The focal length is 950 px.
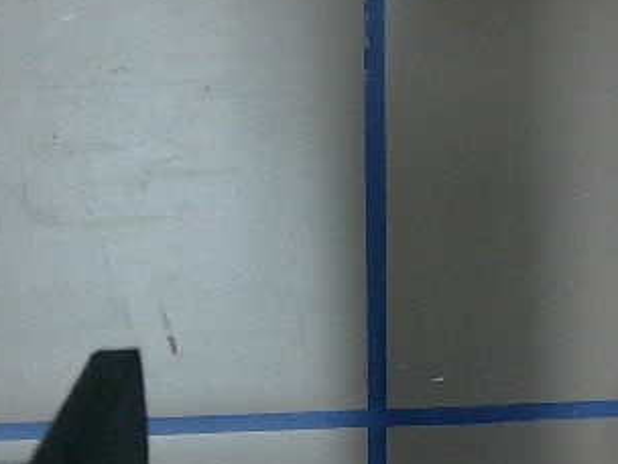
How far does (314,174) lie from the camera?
1.497 ft

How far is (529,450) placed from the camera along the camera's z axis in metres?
0.504

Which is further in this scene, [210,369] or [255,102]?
[210,369]

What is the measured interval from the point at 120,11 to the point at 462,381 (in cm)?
24.8

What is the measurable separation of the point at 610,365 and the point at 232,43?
25.0 centimetres

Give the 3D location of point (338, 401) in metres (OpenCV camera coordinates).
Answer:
(0.015, 0.086, 0.495)

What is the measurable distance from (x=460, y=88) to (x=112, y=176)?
17.0 cm

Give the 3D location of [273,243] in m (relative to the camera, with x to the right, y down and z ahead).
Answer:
(-0.017, 0.005, 0.468)

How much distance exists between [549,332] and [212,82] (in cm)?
21.0

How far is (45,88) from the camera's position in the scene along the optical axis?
1.457 feet

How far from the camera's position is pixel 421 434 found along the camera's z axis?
501mm

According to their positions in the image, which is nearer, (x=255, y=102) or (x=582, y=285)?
(x=255, y=102)

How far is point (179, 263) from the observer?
1.547 ft

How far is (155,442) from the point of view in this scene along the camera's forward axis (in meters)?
0.503

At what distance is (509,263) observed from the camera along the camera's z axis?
18.52 inches

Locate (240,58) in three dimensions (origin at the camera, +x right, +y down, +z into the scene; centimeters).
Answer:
(-3.2, -8.1, 43.8)

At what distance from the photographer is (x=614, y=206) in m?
0.461

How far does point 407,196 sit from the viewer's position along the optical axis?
18.10 inches

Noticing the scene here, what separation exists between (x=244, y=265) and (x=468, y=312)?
114mm

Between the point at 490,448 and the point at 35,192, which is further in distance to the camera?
the point at 490,448

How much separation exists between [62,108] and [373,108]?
0.145 metres
